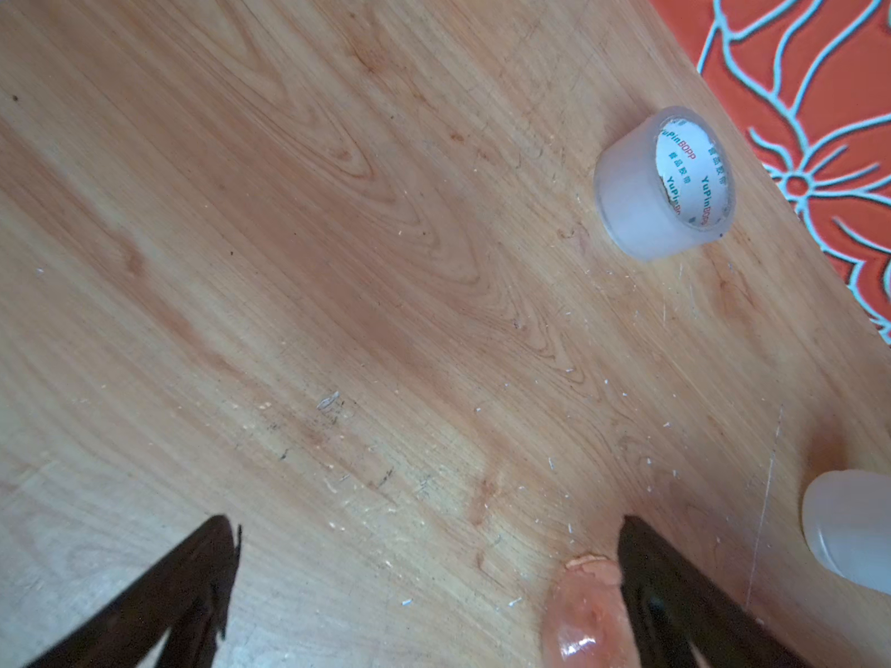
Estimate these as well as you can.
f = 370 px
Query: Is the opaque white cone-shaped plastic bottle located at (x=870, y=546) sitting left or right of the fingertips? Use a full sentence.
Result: Compared with the jaws, the opaque white cone-shaped plastic bottle located at (x=870, y=546) is off to the right.
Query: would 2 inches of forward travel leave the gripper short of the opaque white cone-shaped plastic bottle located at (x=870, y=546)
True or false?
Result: True
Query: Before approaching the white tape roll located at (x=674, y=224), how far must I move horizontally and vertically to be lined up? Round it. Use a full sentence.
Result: To face the white tape roll located at (x=674, y=224) head-on, the hand should translate 6 inches to the right and 1 inch up.
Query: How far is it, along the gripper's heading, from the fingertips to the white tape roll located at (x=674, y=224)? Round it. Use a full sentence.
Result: The approach-axis offset between the TCP and the white tape roll located at (x=674, y=224) is 7 inches.
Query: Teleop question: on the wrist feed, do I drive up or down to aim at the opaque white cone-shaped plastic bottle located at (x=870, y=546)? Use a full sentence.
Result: To be aimed dead at the opaque white cone-shaped plastic bottle located at (x=870, y=546), I should move in my camera view down.
